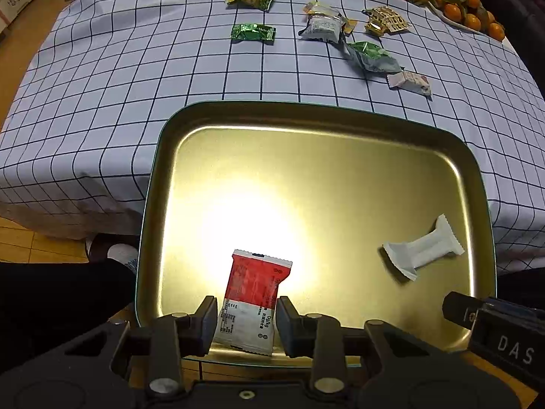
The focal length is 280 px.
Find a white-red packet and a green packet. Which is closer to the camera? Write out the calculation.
White-red packet: pixel (244, 327), depth ≈ 20.7 cm
Green packet: pixel (242, 32), depth ≈ 28.6 cm
Depths: 20.7 < 28.6
Closer to the camera: white-red packet
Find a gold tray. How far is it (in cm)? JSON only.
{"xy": [313, 186], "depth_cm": 23.6}
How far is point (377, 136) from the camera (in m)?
0.24
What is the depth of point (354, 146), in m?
0.24
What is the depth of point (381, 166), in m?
0.24
